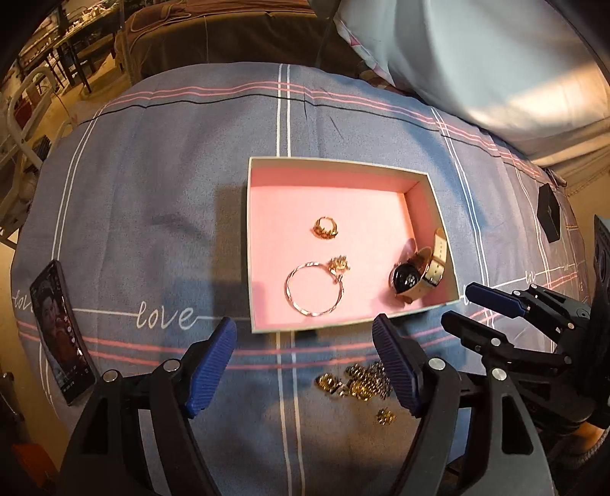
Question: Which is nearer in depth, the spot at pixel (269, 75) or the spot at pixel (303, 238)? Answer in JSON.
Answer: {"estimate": "spot at pixel (303, 238)"}

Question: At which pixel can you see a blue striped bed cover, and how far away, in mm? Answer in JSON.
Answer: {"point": [171, 198], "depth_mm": 213}

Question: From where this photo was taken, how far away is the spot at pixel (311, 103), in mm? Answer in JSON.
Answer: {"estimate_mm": 287}

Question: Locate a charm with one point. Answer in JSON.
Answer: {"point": [314, 287]}

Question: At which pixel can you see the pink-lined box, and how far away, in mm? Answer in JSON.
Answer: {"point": [263, 244], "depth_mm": 222}

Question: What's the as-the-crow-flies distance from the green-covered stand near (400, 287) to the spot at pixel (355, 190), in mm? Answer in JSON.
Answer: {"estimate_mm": null}

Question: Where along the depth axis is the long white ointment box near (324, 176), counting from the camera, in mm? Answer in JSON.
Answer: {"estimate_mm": null}

